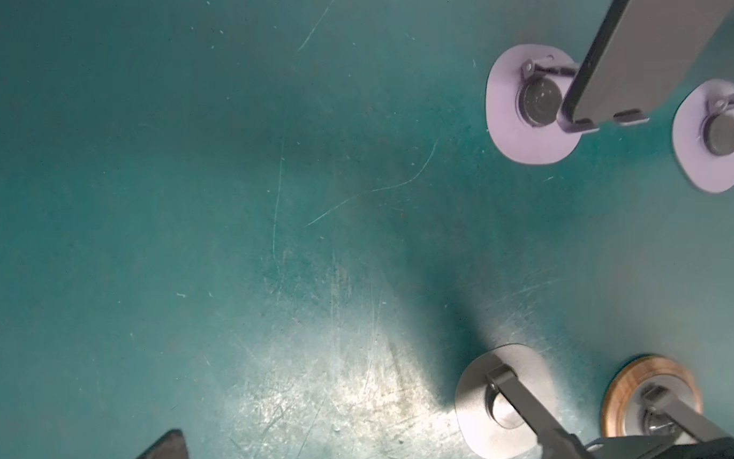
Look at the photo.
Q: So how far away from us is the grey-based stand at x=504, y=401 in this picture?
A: 0.262 m.
